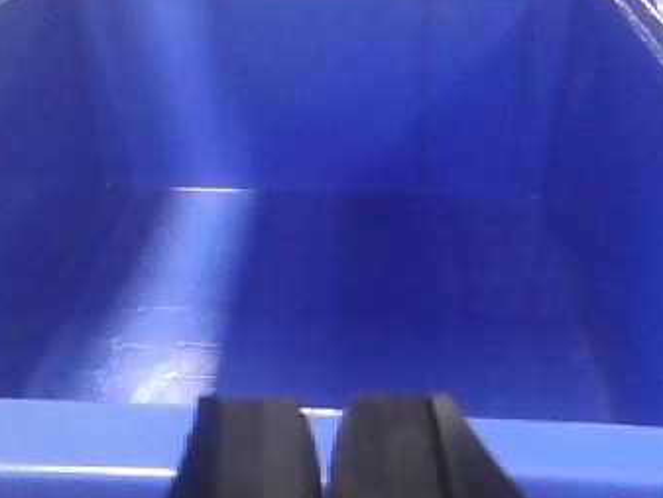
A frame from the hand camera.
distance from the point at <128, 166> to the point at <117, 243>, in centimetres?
Approximately 8.1 cm.
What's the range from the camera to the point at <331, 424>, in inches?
Approximately 7.6 in.
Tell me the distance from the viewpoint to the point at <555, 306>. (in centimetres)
Approximately 56.1 cm.
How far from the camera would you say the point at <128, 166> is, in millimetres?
Approximately 679 mm.
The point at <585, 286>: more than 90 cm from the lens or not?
No.
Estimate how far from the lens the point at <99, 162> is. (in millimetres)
Approximately 668 mm.
